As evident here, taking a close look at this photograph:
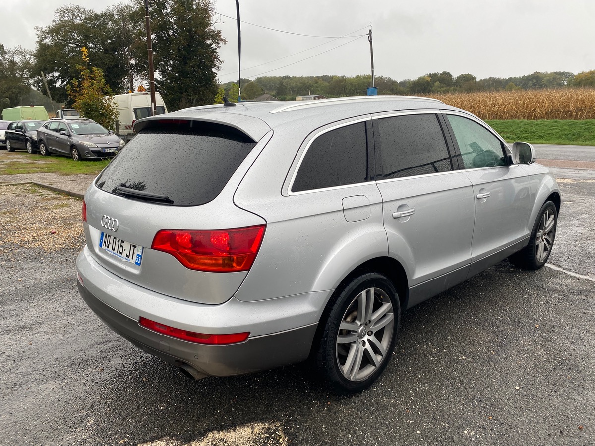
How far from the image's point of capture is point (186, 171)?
8.04 ft

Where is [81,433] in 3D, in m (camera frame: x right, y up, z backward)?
(-1.21, -1.18, -2.50)

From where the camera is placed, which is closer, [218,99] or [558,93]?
[558,93]

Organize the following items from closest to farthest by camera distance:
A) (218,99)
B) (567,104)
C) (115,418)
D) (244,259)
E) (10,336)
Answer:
(244,259)
(115,418)
(10,336)
(567,104)
(218,99)

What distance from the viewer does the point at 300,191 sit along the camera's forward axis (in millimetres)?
2461

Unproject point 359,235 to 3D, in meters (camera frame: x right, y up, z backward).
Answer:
(0.36, -0.07, -2.63)

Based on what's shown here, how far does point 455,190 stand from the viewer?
339 centimetres

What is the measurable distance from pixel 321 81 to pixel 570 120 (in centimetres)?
3686

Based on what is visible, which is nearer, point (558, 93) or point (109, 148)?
point (109, 148)

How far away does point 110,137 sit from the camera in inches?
693

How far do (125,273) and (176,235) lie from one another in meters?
0.55

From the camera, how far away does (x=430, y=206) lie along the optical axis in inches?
124

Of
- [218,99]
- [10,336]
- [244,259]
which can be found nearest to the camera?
[244,259]

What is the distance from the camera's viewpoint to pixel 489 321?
12.5 ft

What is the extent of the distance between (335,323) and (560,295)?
290 centimetres

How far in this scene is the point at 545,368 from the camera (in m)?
3.08

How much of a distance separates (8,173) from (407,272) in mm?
15293

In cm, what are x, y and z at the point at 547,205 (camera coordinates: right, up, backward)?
(266, 19, -476)

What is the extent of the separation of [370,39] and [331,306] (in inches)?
1513

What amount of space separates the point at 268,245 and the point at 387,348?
1277 millimetres

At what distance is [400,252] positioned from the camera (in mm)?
2912

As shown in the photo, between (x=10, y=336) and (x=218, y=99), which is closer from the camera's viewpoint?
(x=10, y=336)

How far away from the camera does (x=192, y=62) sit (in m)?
44.3
